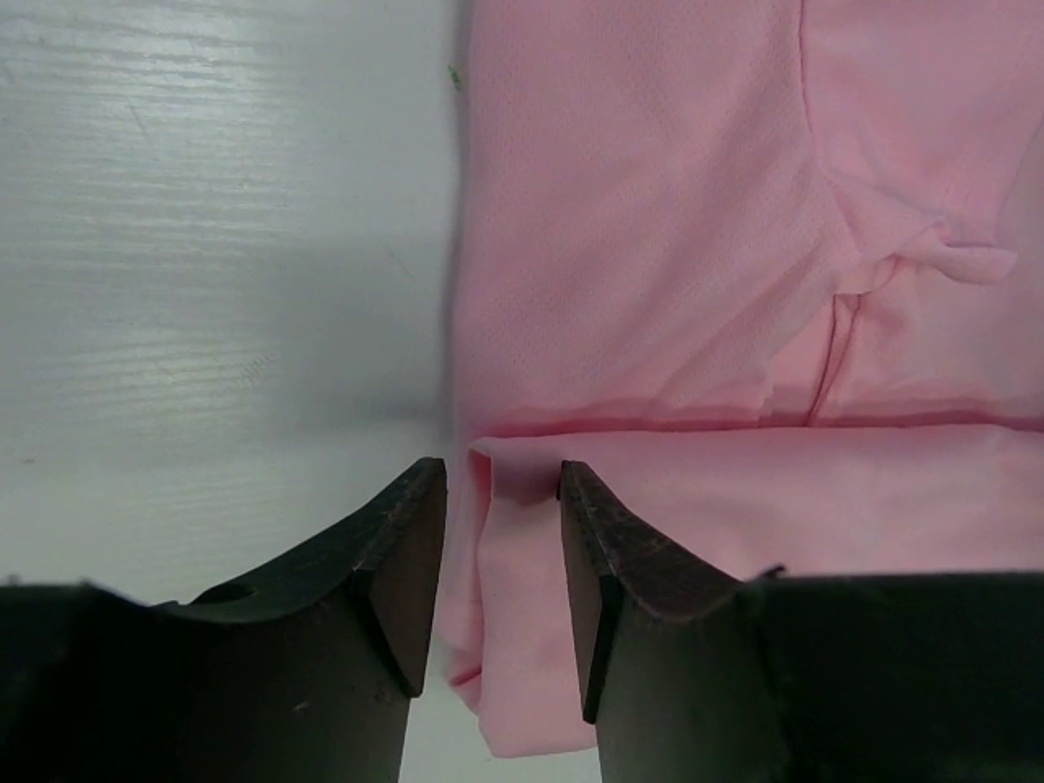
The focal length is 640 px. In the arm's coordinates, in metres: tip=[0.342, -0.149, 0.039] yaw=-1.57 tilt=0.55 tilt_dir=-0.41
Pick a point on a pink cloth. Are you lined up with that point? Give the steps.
Pink cloth: pixel (734, 232)
Where the gripper would land: (493, 452)
Error right in the image: about 0.061 m
Error up in the image: about 0.050 m
Image right, in the arm's axes = (cos(yaw), sin(yaw)) = (cos(-1.57), sin(-1.57)) = (0.001, -1.000)
Image up, in the arm's axes = (-sin(yaw), cos(yaw)) = (1.000, 0.001)
Move = error right * image right + error up * image up = 0.061 * (0.001, -1.000) + 0.050 * (1.000, 0.001) = (0.050, -0.061) m
Target = tip + move = (0.342, -0.149) + (0.050, -0.061) = (0.392, -0.210) m
Length of the move = sqrt(0.050^2 + (-0.061)^2) = 0.079 m
Lined up (within 0.02 m)? 0.079 >= 0.02, so no
